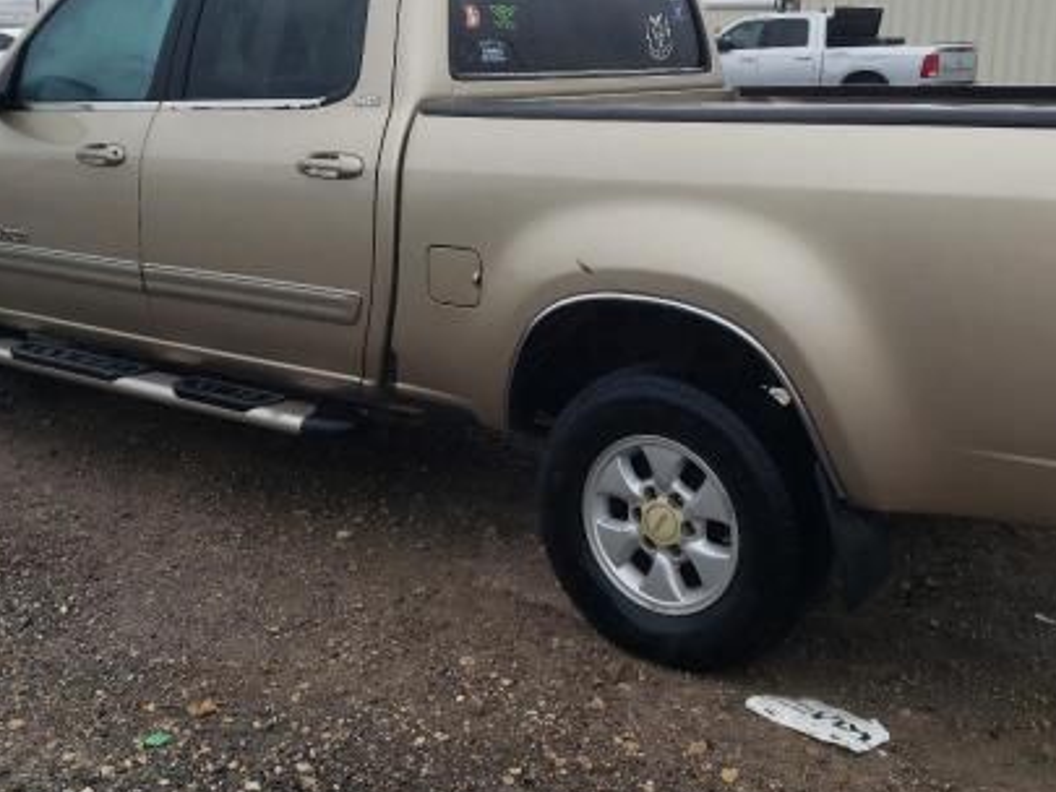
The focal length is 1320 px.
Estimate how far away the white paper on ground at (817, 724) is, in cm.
318.4
